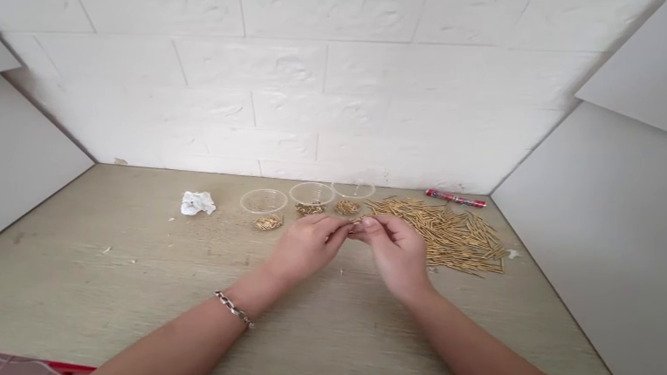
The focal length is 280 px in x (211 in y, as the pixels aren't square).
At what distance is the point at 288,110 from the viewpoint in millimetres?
433

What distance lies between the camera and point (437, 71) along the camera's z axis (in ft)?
1.262

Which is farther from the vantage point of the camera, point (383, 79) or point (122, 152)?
point (122, 152)

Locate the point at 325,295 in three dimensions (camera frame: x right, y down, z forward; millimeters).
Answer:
(-10, 172, 324)

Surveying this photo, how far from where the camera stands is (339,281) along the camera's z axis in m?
0.345

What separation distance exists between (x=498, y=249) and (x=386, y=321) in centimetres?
23.2

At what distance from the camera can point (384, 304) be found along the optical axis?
1.069 ft

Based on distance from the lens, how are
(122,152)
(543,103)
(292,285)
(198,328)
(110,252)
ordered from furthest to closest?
1. (122,152)
2. (543,103)
3. (110,252)
4. (292,285)
5. (198,328)

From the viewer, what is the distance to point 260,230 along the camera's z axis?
409 millimetres

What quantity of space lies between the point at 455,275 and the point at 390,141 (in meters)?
0.276

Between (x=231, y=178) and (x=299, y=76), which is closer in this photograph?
(x=299, y=76)

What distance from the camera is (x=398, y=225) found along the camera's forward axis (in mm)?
307

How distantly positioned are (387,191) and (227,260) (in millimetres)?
331

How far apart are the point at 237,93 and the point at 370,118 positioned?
8.08 inches

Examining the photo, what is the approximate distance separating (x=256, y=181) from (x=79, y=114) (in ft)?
1.130

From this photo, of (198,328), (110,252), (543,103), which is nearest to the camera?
(198,328)

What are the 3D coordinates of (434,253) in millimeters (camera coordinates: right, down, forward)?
(140, 124, 408)

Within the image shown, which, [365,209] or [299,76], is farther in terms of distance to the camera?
[365,209]

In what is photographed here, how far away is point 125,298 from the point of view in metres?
0.290

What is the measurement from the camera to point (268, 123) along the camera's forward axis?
45.2 cm

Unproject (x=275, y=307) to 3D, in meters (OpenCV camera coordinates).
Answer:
(-0.067, 0.183, 0.301)

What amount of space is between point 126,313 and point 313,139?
41.0cm

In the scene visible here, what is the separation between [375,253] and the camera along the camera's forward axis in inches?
11.37
